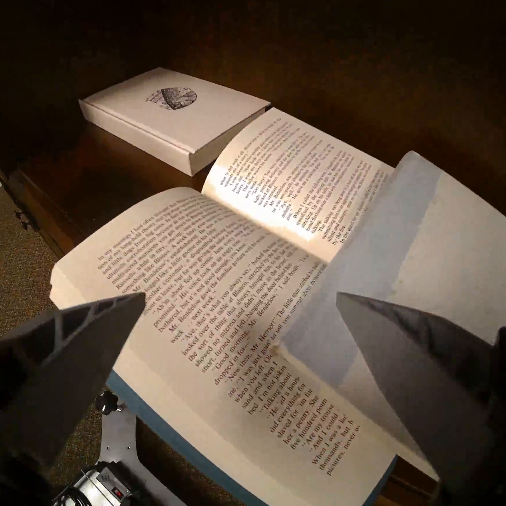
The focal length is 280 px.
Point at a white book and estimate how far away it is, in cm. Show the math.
Pixel: (229, 262)
Edge pixels: (189, 188), (388, 472)
Span in the image = √((388 − 189)² + (472 − 188)²) = 347 px
True span ≈ 24.1 cm
Depth = focal length × true span / span in the image = 280 × 24.1 / 347 = 19.4 cm
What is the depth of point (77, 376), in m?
0.07
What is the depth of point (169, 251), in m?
0.19
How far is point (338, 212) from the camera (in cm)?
23.1
